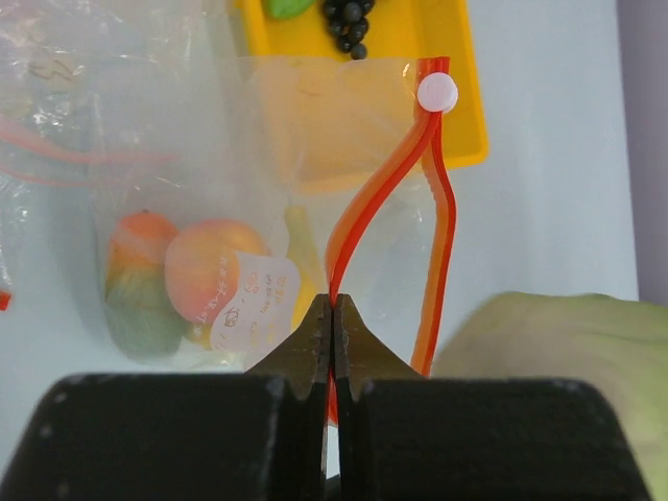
The spot at pixel <154, 317> has a depth from the camera of 326 millimetres.
The spot at pixel <553, 64> is at a depth of 592 millimetres.
The distance from the camera to the spot at pixel <596, 216> exceeds that to the spot at pixel <80, 242> by 309 millimetres.
